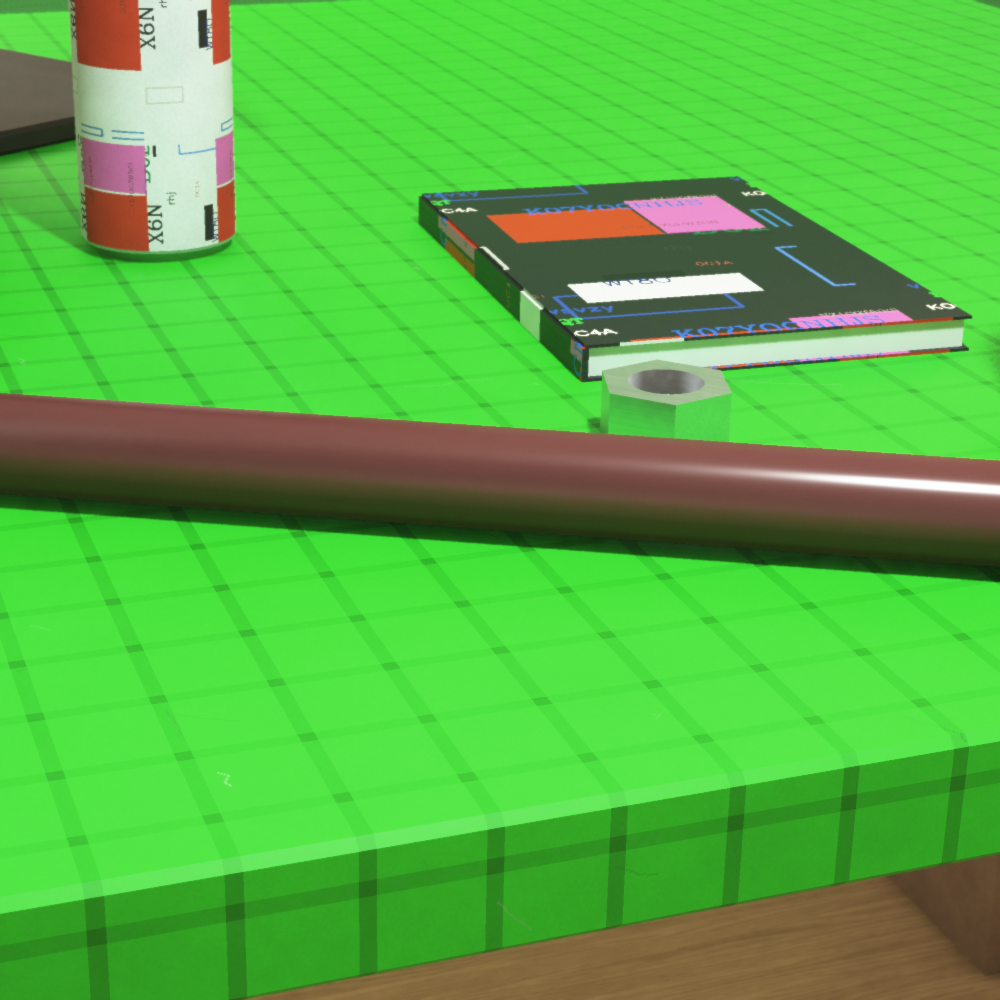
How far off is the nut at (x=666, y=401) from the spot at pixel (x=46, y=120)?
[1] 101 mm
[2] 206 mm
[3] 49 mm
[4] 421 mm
4

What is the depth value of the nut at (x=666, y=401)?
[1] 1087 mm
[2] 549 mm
2

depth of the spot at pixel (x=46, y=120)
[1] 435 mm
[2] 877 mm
2

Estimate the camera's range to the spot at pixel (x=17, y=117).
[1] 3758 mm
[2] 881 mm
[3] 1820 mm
2

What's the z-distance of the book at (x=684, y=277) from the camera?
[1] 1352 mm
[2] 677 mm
2

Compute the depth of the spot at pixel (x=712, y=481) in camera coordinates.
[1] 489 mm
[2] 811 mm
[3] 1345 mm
1

